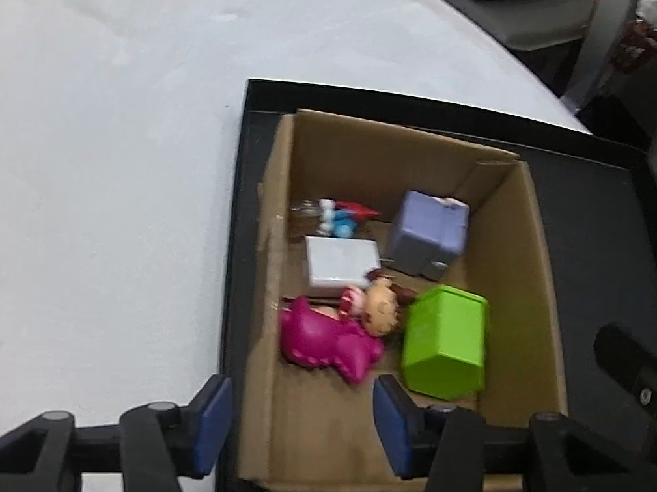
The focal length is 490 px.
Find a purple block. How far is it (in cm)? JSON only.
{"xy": [430, 228], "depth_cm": 30.3}
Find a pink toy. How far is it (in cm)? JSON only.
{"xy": [314, 340], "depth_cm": 27.5}
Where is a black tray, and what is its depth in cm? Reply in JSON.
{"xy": [610, 246], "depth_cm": 39.2}
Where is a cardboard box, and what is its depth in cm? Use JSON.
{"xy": [307, 425], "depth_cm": 27.9}
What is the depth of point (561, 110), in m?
0.459
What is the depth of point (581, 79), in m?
0.638
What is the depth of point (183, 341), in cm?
30.4
